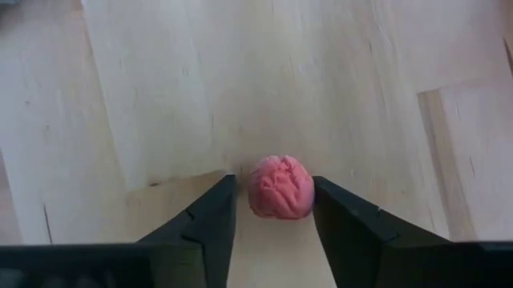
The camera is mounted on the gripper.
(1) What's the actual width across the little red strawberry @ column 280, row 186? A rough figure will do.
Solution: 2 cm
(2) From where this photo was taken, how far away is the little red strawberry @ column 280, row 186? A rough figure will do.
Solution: 9 cm
